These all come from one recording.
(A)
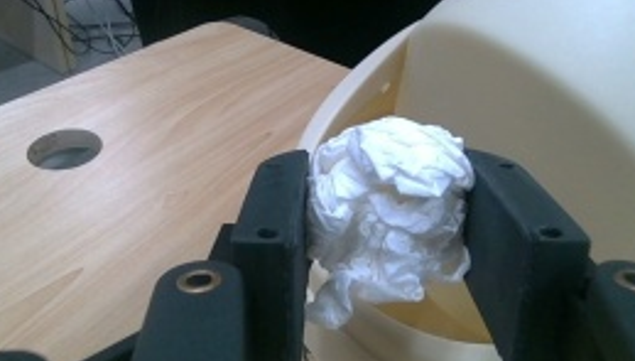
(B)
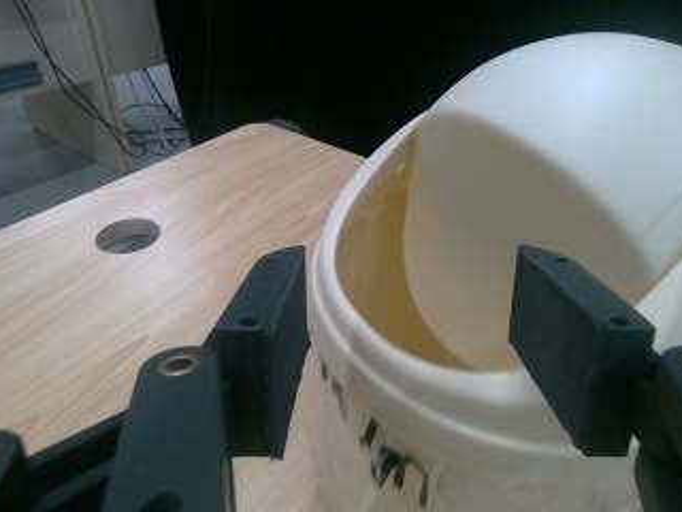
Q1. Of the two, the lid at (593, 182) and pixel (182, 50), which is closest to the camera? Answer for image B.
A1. lid at (593, 182)

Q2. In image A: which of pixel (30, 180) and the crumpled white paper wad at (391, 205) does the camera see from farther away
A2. pixel (30, 180)

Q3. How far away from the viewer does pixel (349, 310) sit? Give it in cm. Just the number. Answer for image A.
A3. 9.7

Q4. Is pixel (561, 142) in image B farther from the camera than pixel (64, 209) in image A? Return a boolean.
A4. false

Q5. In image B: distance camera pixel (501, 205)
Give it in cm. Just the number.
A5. 13.3

